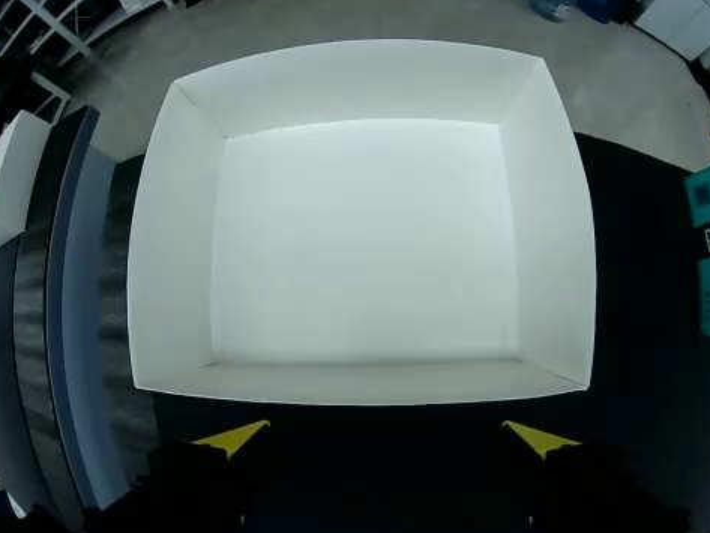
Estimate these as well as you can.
the white box at (180,225) or point (365,47) nearer to camera
Format: JSON -> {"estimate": "point (365,47)"}
point (248,188) or point (183,271) nearer to camera
Format: JSON -> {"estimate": "point (183,271)"}
point (557,197) or point (398,320) nearer to camera
Format: JSON -> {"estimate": "point (557,197)"}
